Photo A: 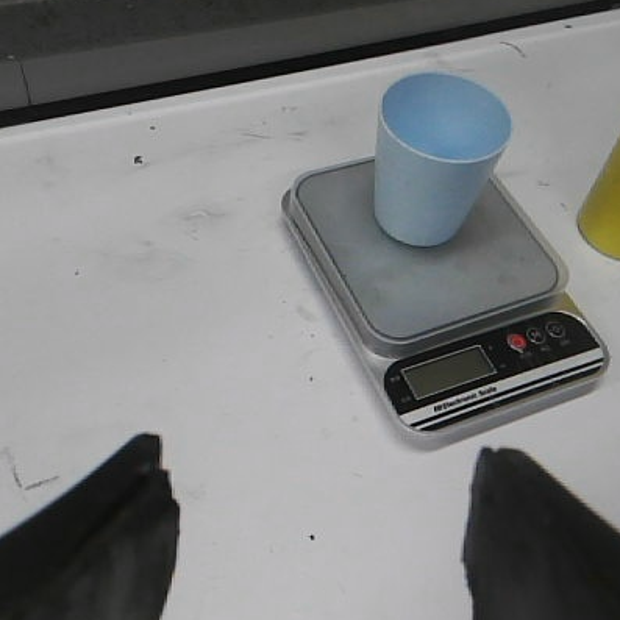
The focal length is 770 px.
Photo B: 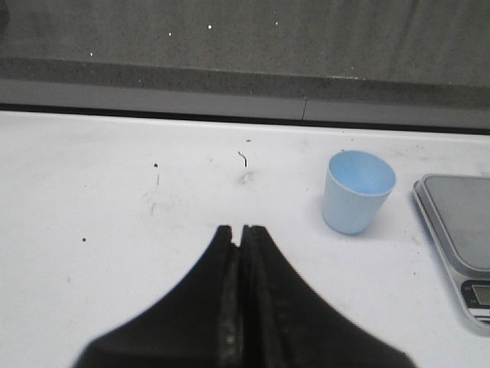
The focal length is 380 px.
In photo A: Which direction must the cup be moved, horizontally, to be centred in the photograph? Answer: left
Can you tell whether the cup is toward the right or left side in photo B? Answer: right
